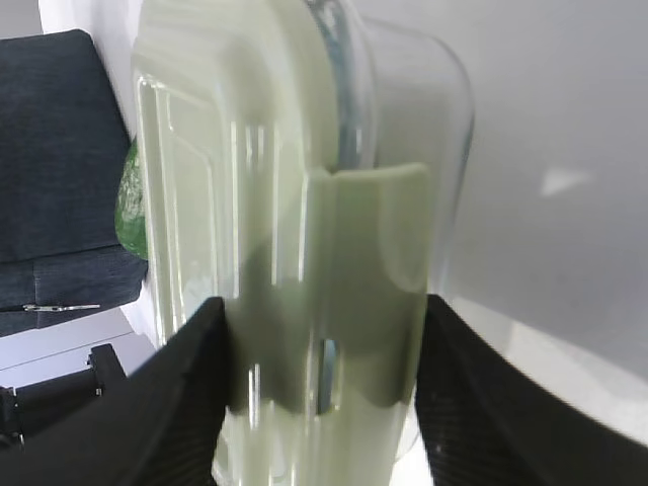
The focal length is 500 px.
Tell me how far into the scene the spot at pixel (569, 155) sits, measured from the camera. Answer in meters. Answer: 0.101
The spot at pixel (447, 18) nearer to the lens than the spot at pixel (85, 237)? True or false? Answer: True
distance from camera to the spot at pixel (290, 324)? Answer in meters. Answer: 0.088
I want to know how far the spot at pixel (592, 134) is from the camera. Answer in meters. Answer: 0.096
